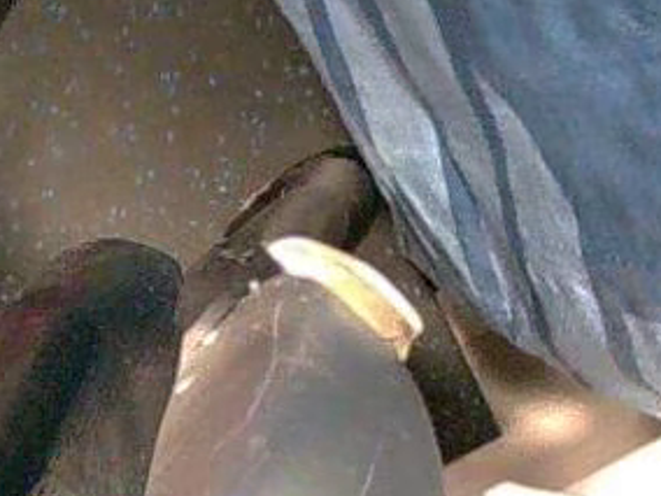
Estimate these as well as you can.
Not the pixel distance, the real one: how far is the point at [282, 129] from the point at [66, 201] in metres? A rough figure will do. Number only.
0.15
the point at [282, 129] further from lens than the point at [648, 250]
yes
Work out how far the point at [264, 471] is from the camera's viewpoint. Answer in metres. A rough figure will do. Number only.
0.15
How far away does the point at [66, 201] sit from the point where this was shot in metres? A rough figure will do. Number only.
0.62
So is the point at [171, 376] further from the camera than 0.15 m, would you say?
no
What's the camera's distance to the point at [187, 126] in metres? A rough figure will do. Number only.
0.61
